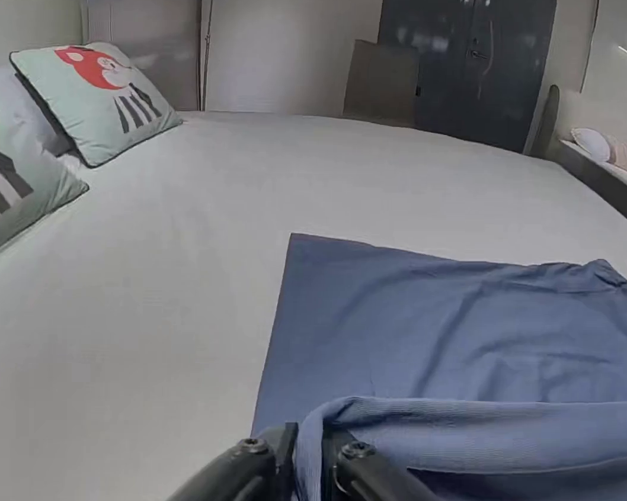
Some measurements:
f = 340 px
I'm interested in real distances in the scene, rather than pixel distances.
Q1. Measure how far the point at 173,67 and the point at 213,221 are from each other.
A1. 2075mm

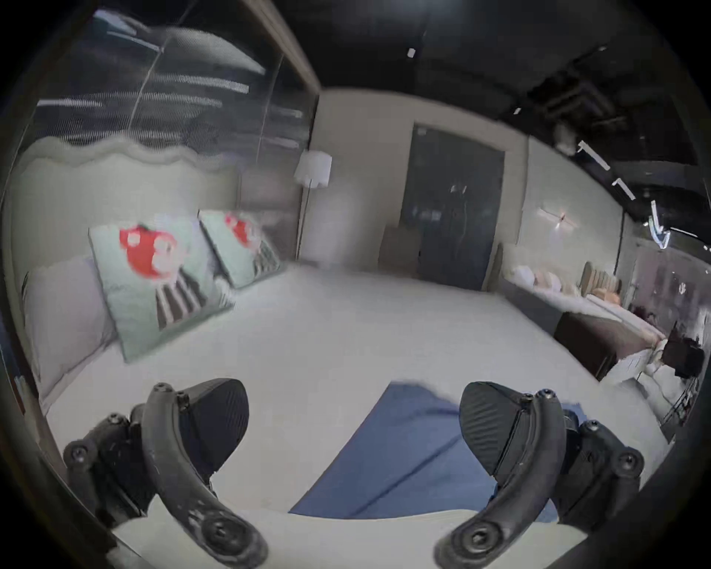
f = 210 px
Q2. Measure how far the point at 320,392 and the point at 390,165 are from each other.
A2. 2812mm

